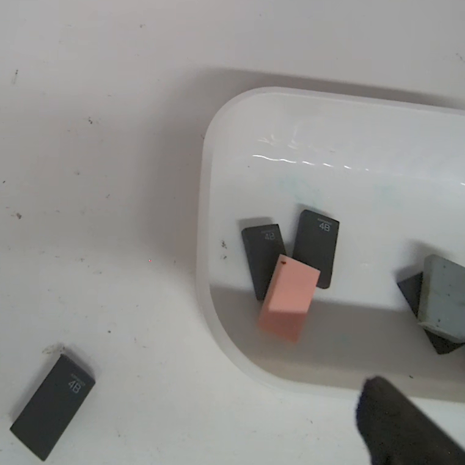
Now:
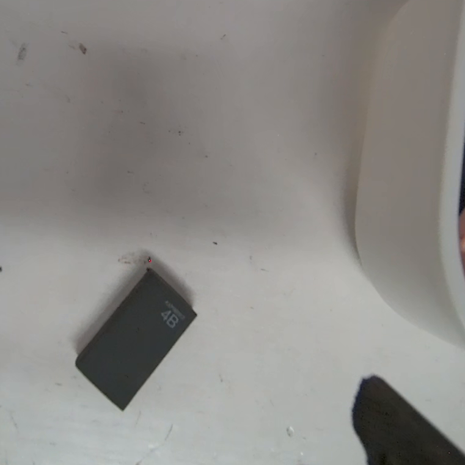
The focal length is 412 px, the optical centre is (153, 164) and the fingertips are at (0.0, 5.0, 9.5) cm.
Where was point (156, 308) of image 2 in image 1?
[65, 379]
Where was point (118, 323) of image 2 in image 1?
[39, 395]
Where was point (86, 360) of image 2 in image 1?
[17, 425]
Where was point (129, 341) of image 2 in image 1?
[46, 406]
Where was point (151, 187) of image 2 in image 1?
[64, 298]
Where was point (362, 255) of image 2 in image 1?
[206, 325]
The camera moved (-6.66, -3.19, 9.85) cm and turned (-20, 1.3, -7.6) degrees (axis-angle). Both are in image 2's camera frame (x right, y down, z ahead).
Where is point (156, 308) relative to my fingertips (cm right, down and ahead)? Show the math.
Match in image 1: (65, 379)
Lens distortion: small
Without the rotation = (65, 379) rotated by (20, -1.3, 7.6) degrees = (49, 207)
Shift in x = 49 - 156 = -107 px
Pixels from centre = 49 - 153 = -104 px
Depth = (focal length * move right - pixels from centre * move ahead) / shift = (412 * (-6.66) - (-104) * 9.85) / (-107) = (-2743.92 - (-1024.4)) / (-107) = -1719.52 / (-107) = 16.1 cm
Right of the camera ~ 0.1 cm
Down from the camera ~ 5.3 cm
Offset = (right, down, depth) - fingertips = (0.1, 5.3, 16.1) - (0.0, 5.0, 9.5) = (0.1, 0.3, 6.6) cm
Between the fingers? no
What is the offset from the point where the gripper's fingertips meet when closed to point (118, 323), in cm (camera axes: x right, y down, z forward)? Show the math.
Match in image 1: (39, 395)
Lens distortion: small, but non-square pixels can throw off triangulation
Depth by eye ~ 15.8 cm
Right of the camera ~ -1.3 cm
Down from the camera ~ 5.7 cm
Offset = (right, down, depth) - fingertips = (-1.3, 5.7, 15.8) - (0.0, 5.0, 9.5) = (-1.3, 0.7, 6.3) cm
Between the fingers? no
